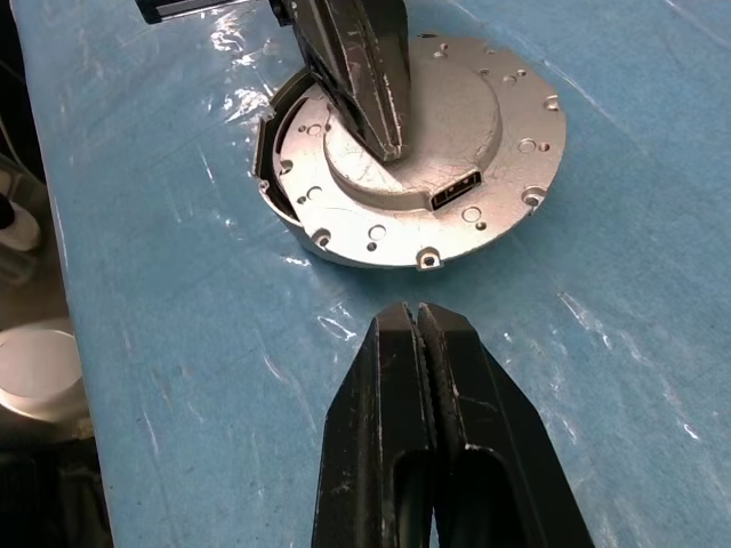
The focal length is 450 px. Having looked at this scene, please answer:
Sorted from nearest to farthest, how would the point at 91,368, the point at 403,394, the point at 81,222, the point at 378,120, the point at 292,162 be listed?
the point at 403,394 → the point at 378,120 → the point at 292,162 → the point at 91,368 → the point at 81,222

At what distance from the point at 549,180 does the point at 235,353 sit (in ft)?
0.418

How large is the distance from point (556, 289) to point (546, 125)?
5.5cm

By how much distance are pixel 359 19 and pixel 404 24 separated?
0.53 inches

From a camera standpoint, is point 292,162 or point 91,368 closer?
point 292,162

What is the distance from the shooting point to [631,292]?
0.150 m

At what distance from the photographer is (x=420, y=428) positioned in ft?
0.199

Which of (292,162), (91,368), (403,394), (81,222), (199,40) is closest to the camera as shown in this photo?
(403,394)

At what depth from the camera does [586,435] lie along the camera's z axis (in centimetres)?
13.7

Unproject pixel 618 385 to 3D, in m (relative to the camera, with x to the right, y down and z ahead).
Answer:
(0.080, 0.034, 0.140)

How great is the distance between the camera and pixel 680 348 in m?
0.140

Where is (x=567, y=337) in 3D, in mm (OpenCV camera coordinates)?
(68, 20, 149)

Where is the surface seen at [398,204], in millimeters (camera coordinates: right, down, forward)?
(11, -22, 136)

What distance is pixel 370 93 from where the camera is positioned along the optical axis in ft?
0.405

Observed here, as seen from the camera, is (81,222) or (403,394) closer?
(403,394)

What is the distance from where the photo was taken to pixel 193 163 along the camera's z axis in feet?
0.735

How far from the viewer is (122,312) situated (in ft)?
0.647

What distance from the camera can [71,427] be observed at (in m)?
0.316

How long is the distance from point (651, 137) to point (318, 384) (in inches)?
6.19

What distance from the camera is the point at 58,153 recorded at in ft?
0.851

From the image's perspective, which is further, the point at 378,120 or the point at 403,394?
the point at 378,120

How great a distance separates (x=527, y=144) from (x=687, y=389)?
0.291ft

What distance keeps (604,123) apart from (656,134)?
1.9 centimetres
